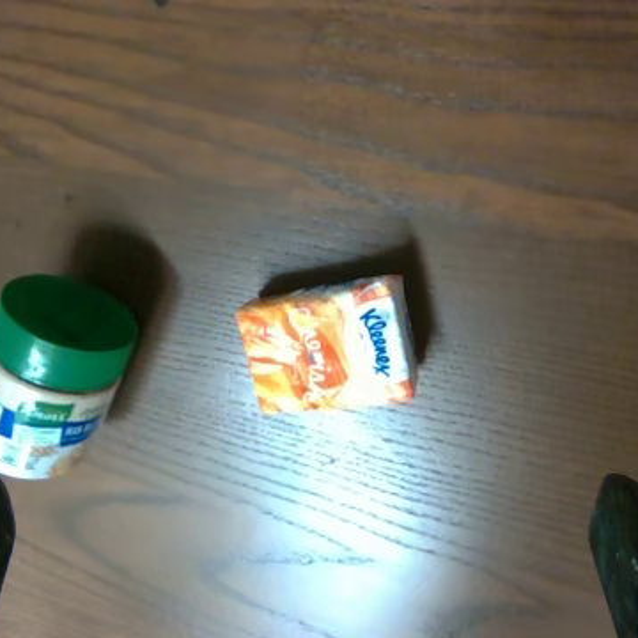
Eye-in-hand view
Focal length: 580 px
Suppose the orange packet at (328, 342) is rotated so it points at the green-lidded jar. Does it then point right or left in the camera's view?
left
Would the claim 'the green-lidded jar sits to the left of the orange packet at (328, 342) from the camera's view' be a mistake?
no
